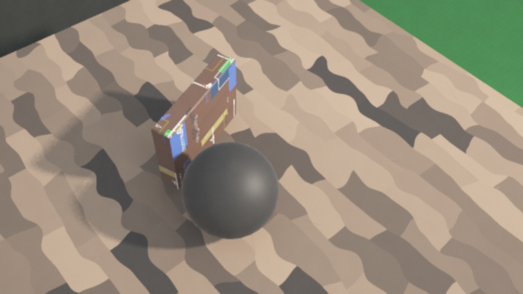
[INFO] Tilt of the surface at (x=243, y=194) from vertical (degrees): 51
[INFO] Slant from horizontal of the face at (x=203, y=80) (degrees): 0
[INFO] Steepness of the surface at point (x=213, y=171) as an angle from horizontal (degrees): 22
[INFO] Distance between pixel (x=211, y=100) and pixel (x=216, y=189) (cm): 7.2
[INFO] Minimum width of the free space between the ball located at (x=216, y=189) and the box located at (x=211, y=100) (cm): 1.1
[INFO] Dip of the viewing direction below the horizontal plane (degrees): 52
